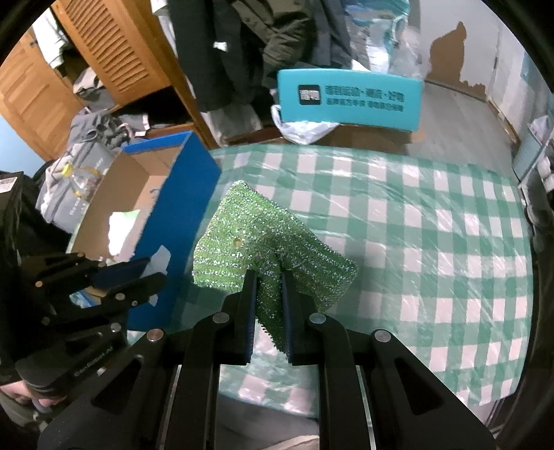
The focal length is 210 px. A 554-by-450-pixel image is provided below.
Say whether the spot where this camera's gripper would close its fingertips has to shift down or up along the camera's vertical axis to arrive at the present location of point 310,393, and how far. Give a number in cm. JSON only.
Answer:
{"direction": "down", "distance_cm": 16.3}

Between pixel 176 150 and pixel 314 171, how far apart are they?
0.250m

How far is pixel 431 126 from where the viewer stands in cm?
77.1

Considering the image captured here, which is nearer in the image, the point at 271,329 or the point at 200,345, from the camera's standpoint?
the point at 200,345

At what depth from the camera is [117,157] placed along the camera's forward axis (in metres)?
0.367

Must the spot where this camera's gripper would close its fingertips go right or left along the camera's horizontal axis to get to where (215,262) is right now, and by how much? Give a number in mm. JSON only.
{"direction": "left", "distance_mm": 35}

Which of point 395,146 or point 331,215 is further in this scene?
point 395,146

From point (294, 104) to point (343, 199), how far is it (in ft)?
0.952

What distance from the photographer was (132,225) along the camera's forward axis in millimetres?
348

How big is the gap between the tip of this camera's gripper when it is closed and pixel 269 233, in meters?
0.031

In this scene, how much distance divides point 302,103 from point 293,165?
8.27 inches

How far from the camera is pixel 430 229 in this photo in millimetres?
257

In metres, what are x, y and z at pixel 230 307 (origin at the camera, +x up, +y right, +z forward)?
(-0.036, -0.016, 0.088)

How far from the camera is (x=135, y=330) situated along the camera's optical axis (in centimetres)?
22.3

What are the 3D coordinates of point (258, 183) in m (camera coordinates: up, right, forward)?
(0.068, -0.016, 0.353)

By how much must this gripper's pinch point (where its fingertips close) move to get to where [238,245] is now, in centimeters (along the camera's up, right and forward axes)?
(2.3, -2.0, 0.3)

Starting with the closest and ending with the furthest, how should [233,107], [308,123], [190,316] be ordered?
1. [190,316]
2. [308,123]
3. [233,107]

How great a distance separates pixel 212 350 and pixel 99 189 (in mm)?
451

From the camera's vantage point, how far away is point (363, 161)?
319 mm

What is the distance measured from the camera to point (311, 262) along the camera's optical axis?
0.123 meters

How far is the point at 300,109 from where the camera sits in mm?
458

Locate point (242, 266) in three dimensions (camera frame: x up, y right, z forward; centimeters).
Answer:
(-2.5, -1.5, 12.6)

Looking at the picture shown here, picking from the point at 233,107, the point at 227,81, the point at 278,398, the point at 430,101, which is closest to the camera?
the point at 278,398

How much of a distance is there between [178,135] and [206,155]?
0.060 m

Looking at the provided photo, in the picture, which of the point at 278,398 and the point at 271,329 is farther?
the point at 278,398

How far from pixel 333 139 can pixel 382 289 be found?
16.13 inches

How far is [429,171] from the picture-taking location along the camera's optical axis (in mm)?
276
